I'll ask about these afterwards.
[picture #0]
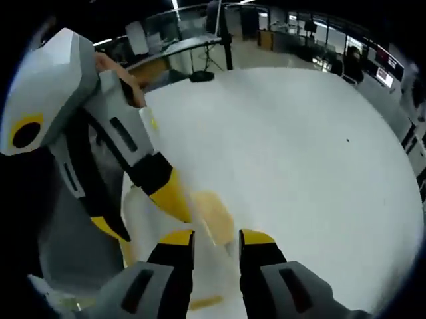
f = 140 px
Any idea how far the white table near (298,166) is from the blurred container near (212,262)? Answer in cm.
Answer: 23.6
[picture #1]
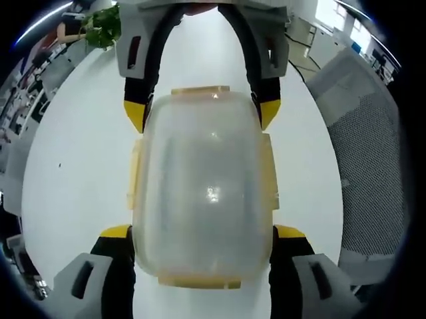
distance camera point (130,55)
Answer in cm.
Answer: 6.7
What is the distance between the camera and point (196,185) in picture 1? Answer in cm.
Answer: 13.9
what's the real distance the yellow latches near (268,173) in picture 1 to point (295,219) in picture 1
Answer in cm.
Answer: 8.5
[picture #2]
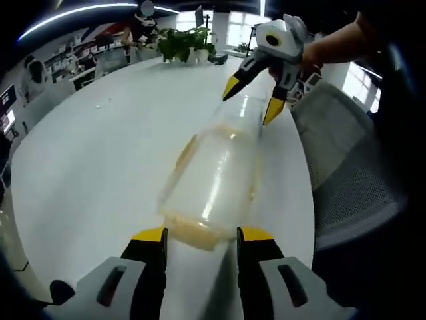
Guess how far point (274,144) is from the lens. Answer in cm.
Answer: 25.8
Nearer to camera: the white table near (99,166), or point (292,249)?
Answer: point (292,249)
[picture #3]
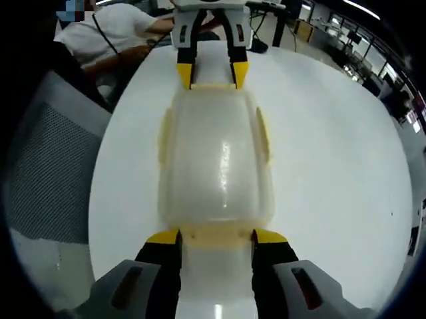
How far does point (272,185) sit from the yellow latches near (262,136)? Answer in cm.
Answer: 5.7
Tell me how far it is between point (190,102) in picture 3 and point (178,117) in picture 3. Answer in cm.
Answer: 3.1
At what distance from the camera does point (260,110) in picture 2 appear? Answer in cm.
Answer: 35.5
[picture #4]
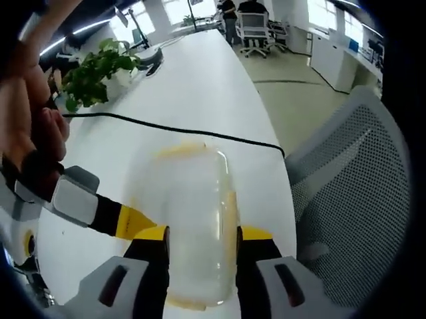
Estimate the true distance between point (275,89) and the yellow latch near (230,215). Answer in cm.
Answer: 179.8
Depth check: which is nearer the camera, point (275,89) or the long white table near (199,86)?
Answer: long white table near (199,86)
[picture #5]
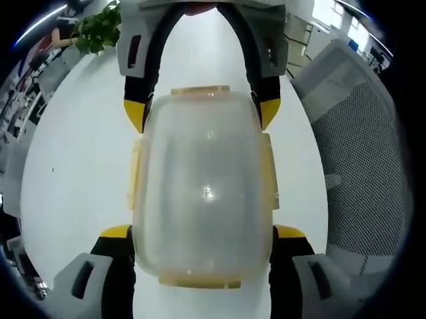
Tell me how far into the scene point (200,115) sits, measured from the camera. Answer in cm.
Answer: 14.9
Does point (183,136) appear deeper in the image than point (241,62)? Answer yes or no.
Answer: No.
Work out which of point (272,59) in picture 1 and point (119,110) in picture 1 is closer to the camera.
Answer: point (272,59) in picture 1
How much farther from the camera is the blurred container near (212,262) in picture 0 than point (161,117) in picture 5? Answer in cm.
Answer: 3.1
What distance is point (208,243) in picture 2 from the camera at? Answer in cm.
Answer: 13.5
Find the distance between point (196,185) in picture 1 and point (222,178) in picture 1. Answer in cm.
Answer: 2.7
